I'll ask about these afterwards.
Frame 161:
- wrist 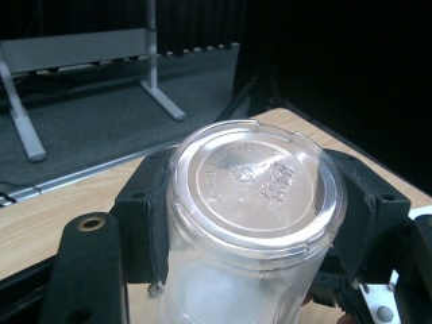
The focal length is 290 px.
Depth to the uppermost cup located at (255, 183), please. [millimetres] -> 89
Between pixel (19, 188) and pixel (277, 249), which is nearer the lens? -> pixel (277, 249)
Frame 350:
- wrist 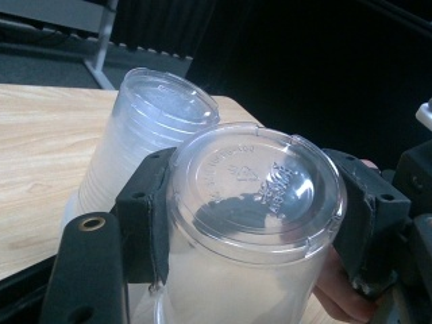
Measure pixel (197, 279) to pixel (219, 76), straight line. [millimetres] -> 1514
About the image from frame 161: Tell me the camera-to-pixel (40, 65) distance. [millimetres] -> 1410
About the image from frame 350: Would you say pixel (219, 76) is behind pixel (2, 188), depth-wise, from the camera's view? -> Yep.
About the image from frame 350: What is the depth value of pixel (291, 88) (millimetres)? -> 1204
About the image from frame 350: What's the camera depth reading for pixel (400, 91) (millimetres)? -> 908
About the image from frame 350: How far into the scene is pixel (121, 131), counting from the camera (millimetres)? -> 134
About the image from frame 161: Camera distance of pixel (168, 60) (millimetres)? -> 2354
